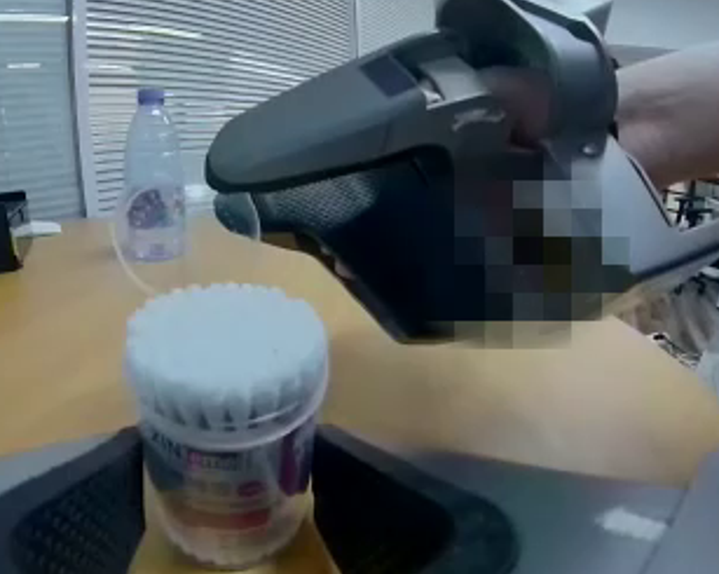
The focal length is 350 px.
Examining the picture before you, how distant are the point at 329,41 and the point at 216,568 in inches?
60.49

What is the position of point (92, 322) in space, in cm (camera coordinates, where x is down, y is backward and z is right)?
(3.0, -20.9, -19.3)

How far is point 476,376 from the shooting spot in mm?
229

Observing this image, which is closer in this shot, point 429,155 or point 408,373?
point 429,155

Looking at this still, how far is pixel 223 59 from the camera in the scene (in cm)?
84.8

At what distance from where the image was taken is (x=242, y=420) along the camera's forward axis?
6.6 cm

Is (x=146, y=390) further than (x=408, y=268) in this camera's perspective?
No

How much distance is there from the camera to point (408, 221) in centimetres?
14.3

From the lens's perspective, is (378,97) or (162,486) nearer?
(162,486)

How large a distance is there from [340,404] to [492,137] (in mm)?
141

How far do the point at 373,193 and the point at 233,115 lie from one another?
0.987 metres

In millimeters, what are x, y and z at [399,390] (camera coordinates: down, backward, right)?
(58, -206, 24)

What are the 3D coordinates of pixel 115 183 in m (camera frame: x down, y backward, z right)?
(-0.251, -0.679, -0.567)

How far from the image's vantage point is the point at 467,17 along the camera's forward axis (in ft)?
0.376

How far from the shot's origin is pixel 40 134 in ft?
1.636

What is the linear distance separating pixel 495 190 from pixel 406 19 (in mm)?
2117

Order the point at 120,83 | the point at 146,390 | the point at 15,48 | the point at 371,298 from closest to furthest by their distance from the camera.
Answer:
the point at 146,390
the point at 371,298
the point at 15,48
the point at 120,83

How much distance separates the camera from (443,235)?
0.467ft

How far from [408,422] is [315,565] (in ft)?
0.290

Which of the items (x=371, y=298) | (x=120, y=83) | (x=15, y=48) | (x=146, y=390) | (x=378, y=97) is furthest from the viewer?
(x=120, y=83)

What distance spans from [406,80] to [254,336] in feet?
0.304

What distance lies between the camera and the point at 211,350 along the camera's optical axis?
0.070 meters

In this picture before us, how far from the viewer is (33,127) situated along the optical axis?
482 millimetres
